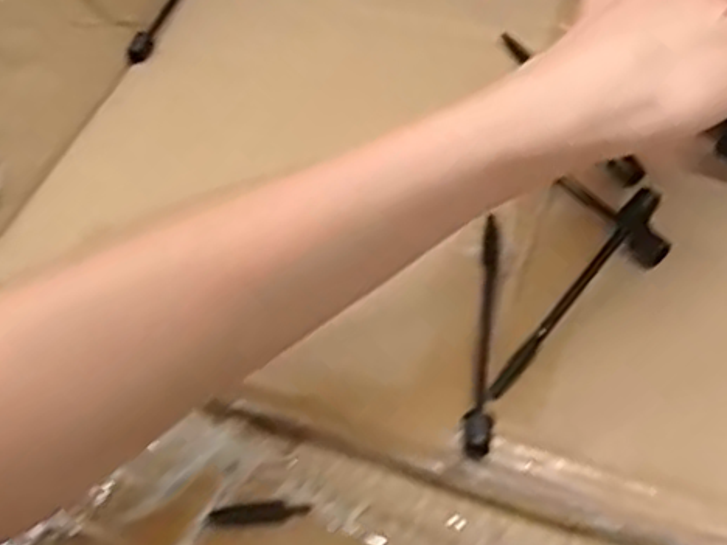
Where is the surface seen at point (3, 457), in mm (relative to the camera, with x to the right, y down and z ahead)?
(-93, 48, 243)

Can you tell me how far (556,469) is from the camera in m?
0.310

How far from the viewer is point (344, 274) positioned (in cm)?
27.1

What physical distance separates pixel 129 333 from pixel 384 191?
0.258 ft

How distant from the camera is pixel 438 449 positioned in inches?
12.79

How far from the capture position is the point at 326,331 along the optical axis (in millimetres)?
353

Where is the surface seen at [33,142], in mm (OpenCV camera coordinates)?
(-146, -58, 415)

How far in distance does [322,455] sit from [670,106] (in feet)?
0.526

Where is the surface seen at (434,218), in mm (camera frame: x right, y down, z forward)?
(20, -15, 273)

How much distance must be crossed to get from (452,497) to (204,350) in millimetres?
106

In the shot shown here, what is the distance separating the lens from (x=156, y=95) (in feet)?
1.463

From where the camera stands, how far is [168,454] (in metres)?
0.334

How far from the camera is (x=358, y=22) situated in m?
0.468

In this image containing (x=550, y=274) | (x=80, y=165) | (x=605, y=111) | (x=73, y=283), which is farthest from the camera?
(x=80, y=165)

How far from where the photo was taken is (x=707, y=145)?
38.9cm

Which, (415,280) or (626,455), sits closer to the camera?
(626,455)

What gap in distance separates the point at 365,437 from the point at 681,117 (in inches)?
5.75

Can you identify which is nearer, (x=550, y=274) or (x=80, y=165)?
(x=550, y=274)

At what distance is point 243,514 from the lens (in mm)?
317

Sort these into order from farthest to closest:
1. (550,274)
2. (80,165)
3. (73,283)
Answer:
(80,165) → (550,274) → (73,283)

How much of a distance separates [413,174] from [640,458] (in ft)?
0.403

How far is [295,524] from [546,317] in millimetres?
112

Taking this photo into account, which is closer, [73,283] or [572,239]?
[73,283]
